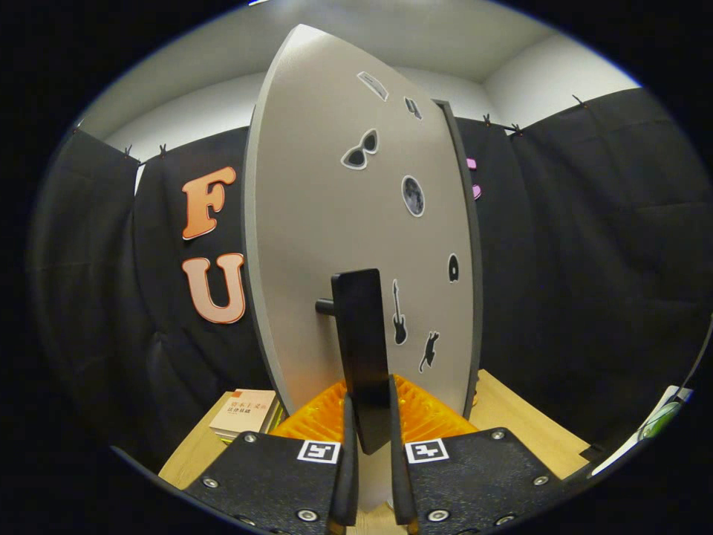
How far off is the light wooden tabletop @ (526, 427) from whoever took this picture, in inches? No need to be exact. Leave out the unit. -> 14
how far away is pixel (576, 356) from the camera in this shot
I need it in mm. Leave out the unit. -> 700
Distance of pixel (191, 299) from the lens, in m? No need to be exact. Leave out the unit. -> 0.84
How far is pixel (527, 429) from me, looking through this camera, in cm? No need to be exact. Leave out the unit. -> 36
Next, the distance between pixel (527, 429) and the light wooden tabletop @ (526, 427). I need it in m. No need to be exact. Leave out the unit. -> 0.01
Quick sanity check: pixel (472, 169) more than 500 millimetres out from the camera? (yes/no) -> yes
